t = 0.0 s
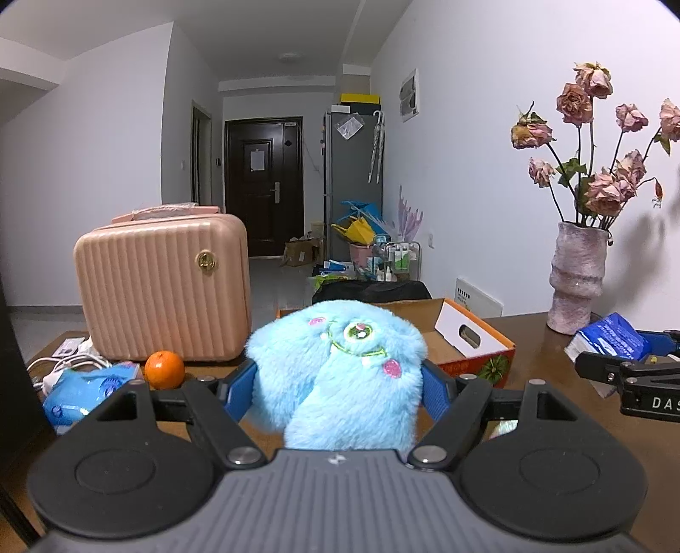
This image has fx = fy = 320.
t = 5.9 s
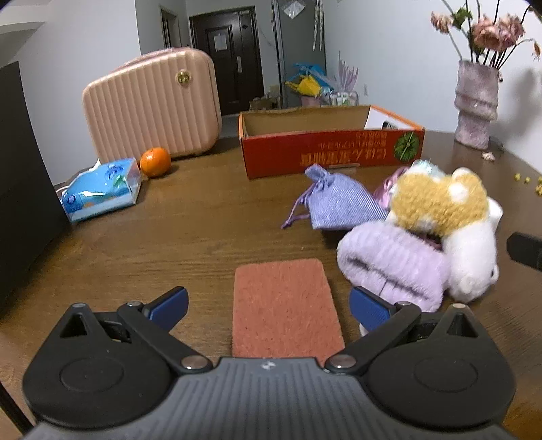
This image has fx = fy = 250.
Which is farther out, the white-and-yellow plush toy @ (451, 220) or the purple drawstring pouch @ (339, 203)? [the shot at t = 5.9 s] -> The purple drawstring pouch.
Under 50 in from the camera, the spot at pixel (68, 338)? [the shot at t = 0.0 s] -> Yes.
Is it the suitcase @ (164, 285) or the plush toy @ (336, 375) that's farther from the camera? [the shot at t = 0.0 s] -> The suitcase.
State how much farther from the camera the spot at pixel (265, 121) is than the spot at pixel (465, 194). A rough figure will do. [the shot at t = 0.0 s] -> Approximately 106 in.
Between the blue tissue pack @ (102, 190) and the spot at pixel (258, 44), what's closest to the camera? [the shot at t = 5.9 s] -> The blue tissue pack @ (102, 190).
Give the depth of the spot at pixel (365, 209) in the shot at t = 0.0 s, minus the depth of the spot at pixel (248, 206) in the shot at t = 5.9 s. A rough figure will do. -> 88 in.
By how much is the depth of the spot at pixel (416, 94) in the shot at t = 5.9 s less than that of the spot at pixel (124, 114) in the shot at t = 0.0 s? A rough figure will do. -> 38 in.
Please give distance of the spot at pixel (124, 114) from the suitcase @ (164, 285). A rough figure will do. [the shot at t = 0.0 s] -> Approximately 104 in.
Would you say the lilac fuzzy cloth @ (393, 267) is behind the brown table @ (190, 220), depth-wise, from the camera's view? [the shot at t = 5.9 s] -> No.
